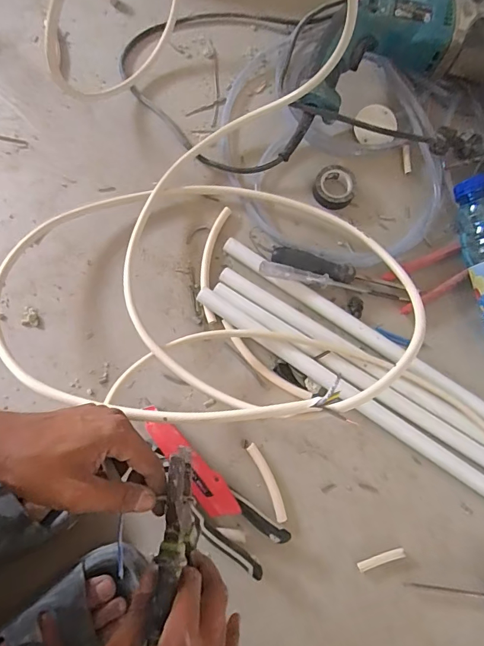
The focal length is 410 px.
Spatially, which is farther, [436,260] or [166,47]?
[166,47]

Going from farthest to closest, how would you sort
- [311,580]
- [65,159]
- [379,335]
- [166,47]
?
[166,47] → [65,159] → [379,335] → [311,580]

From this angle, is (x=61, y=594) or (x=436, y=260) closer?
(x=61, y=594)

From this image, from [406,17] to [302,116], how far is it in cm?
18.2

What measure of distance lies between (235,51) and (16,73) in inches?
12.64

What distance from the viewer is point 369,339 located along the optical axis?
0.506 m

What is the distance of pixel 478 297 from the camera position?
1.668 ft

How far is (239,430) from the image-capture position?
477mm

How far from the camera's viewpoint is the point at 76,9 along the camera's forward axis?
2.094 feet

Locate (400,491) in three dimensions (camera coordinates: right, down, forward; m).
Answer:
(0.180, 0.191, 0.470)

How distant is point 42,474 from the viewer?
27.6 centimetres

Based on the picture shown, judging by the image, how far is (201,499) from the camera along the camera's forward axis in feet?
1.413

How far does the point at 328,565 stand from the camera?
448mm

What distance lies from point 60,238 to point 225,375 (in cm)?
27.8

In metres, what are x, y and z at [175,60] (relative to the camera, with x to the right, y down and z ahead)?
(-0.100, -0.395, 0.625)

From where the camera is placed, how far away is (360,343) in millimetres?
512

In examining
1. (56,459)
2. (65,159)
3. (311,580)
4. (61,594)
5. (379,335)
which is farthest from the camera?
(65,159)

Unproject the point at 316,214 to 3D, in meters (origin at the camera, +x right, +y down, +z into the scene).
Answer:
(0.096, -0.139, 0.534)

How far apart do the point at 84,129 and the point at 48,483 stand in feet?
1.637

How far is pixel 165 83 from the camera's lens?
0.611 m

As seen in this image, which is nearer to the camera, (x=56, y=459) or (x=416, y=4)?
(x=56, y=459)

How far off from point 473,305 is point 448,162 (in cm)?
20.5

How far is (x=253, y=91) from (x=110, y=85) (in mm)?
207
